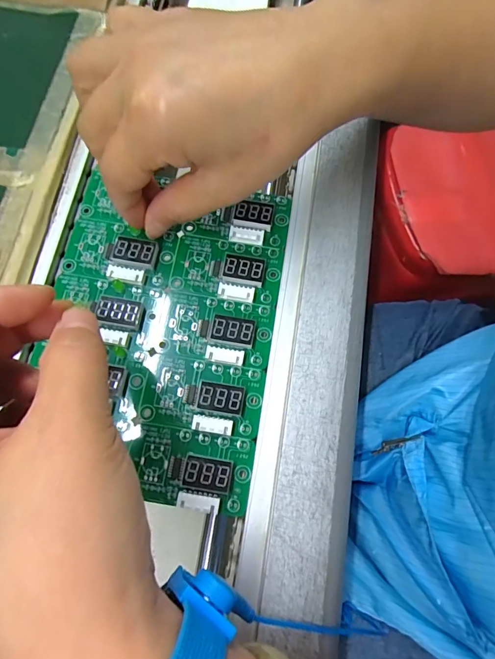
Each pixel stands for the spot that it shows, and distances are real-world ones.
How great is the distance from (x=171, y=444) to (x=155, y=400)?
24mm

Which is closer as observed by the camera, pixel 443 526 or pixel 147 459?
pixel 147 459

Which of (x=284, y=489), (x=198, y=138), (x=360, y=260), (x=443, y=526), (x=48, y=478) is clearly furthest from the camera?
(x=443, y=526)

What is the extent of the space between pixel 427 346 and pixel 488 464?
0.17 m

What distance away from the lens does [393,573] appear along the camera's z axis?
340 millimetres

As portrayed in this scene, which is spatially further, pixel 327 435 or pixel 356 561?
pixel 356 561

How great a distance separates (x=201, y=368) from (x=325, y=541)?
0.10 m

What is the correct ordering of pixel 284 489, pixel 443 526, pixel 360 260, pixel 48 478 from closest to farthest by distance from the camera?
pixel 48 478
pixel 284 489
pixel 360 260
pixel 443 526

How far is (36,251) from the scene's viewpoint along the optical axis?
21.8 cm

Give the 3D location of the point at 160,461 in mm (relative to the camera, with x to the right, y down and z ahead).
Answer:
(-43, 66, 198)

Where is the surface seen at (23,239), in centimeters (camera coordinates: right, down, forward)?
(-12.3, -4.9, 21.5)

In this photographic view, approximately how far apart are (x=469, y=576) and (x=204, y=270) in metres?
0.28

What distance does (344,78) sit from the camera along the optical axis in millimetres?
160

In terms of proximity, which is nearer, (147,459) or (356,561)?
(147,459)

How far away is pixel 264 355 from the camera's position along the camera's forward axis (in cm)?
21.5

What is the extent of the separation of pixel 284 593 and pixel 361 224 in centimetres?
19.3

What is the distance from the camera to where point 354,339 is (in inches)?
8.29

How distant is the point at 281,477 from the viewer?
18.7cm

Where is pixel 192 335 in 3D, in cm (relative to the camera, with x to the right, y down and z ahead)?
(-3.0, 0.3, 21.7)

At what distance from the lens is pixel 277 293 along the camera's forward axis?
0.23 metres

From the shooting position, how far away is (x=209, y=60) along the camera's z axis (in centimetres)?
15.0

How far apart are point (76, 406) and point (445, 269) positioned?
581 mm

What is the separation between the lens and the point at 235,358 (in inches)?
8.21
